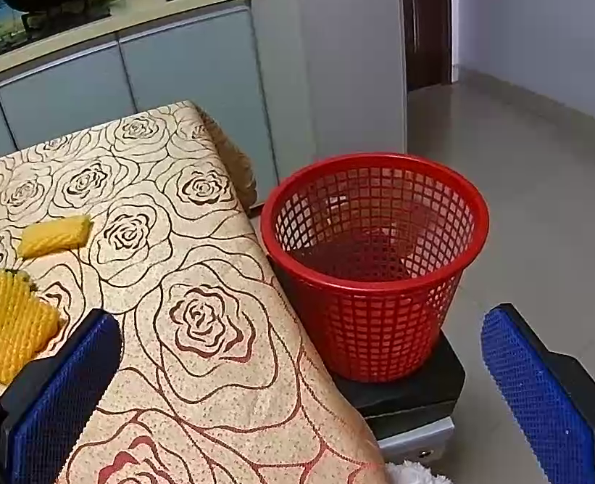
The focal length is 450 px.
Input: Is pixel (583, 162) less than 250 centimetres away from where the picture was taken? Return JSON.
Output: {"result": true}
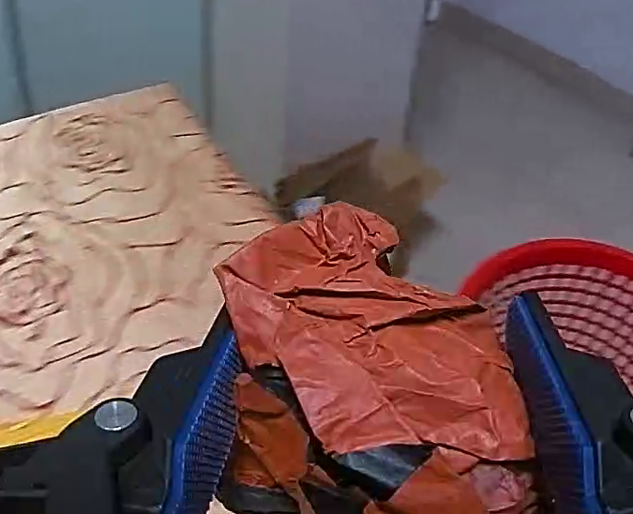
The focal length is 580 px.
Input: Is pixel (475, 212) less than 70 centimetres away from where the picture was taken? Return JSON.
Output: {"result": false}
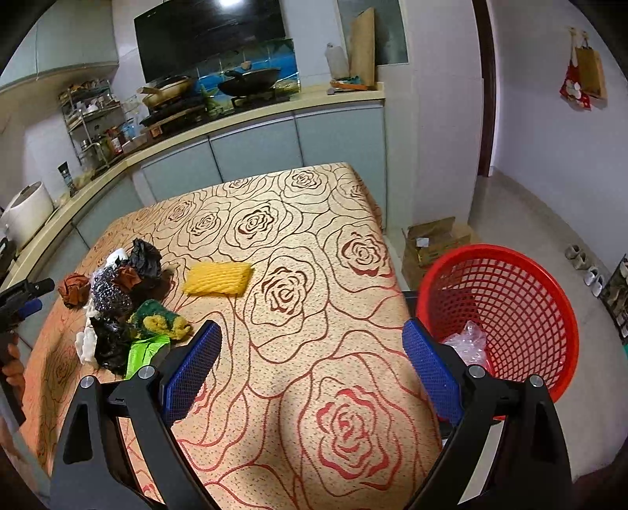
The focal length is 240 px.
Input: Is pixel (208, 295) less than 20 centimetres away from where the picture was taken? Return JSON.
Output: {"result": false}
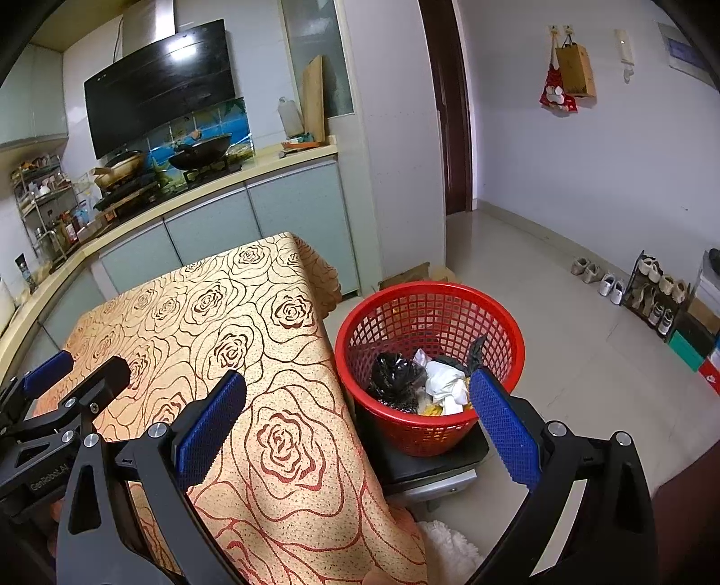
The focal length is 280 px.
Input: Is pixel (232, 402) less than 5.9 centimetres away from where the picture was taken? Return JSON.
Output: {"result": false}
